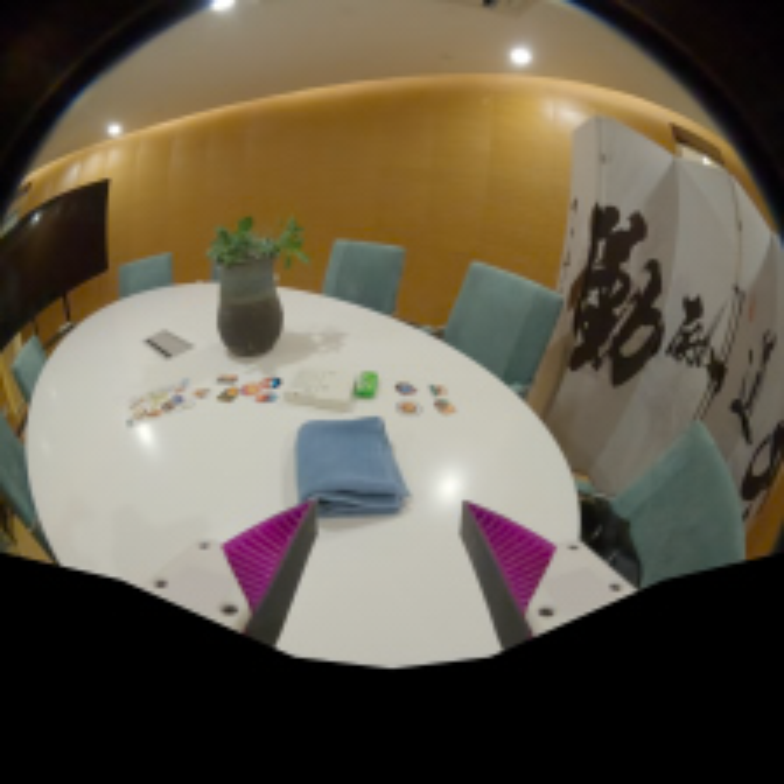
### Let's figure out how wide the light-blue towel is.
152 mm.

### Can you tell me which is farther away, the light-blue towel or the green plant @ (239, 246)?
The green plant.

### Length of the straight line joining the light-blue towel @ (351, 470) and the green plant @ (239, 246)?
627 mm.

